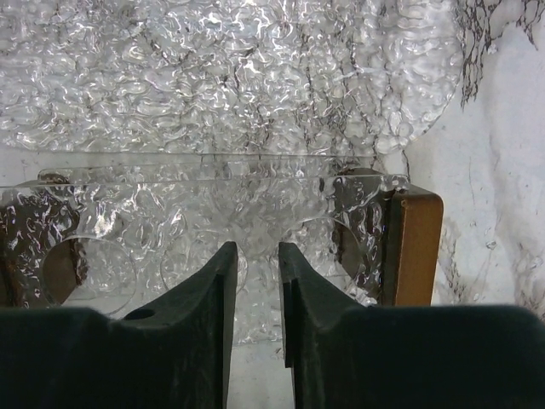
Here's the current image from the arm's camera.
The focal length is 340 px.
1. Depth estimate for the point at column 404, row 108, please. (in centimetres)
about 20.2 centimetres
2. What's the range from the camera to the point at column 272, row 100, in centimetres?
about 18.8 centimetres
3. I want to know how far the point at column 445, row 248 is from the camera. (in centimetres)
about 23.2 centimetres
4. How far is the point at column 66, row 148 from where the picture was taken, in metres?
about 0.178 metres
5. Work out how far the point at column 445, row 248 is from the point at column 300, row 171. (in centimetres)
about 12.0 centimetres
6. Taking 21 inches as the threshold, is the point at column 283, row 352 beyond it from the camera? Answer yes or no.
no
